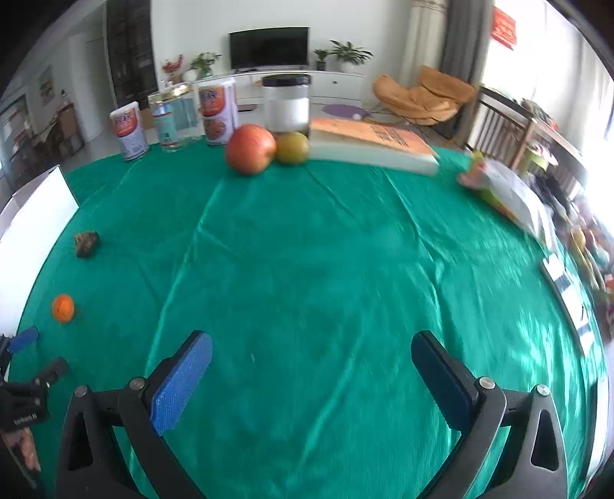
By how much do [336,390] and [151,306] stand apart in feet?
0.551

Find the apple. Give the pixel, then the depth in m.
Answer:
[250, 149], 0.253 m

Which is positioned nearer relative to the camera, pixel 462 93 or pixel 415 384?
pixel 415 384

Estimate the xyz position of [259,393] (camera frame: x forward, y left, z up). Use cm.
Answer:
(13.9, 3.4, -8.7)

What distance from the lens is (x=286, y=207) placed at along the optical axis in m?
0.253

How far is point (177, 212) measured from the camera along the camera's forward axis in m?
0.247

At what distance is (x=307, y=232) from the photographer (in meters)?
0.231

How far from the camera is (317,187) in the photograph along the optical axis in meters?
0.280

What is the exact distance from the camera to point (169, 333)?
0.160 meters

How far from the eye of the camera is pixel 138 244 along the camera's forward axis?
0.215 meters

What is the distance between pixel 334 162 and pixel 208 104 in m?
0.228

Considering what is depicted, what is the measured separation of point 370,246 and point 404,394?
138 mm

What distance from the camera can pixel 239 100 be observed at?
2.053 metres

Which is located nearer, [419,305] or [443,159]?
[419,305]

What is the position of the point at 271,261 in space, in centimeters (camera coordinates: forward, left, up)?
(20.7, 3.4, 0.1)

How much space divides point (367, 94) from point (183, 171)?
258.3cm

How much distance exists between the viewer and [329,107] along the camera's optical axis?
6.755 feet

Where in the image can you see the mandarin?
(63, 307)

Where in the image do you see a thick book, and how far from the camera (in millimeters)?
(378, 146), 309 millimeters

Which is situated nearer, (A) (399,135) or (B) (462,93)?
(A) (399,135)
